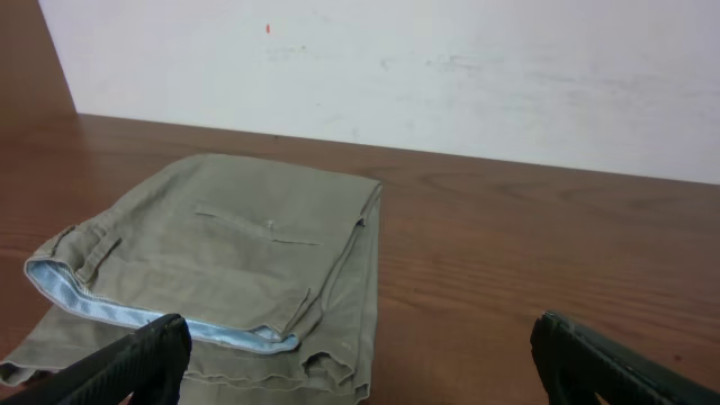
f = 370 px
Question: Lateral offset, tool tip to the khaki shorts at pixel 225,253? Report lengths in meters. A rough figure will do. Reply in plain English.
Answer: Probably 0.12 m to the left.

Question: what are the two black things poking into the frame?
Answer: the gripper's fingers

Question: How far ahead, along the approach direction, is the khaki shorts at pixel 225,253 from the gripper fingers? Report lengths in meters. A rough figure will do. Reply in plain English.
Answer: 0.19 m more.

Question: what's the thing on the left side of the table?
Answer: It's a folded piece of khaki clothing, probably shorts or pants.

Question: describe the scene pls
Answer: A folded grayish-khaki garment with a light blue inner waistband lies on a dark brown wood-grain table. Behind the table is a plain white surface with a few faint marks and a small reddish spot. Two black gripper fingers reach in from the bottom, and the right side of the table is empty.

